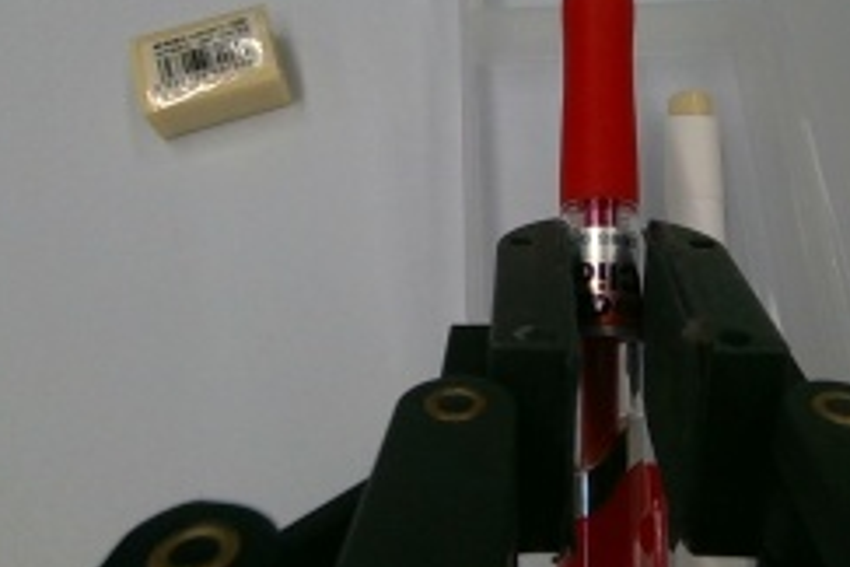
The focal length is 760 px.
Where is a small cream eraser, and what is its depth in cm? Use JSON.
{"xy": [204, 61], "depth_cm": 17.8}
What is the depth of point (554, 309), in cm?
7.6
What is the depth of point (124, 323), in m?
0.17
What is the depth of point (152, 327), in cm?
16.5
